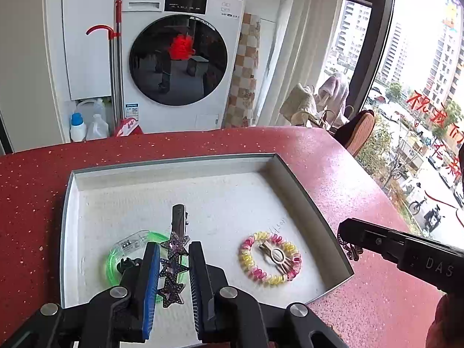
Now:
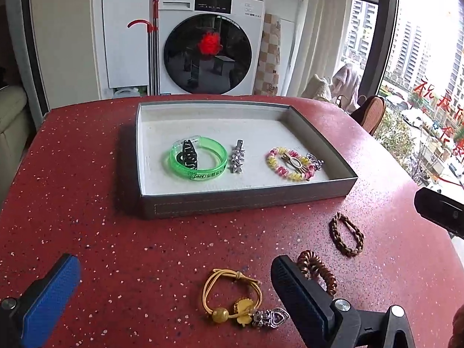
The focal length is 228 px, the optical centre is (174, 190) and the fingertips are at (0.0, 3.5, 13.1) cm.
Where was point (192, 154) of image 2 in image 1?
[135, 264]
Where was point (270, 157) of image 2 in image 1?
[244, 252]
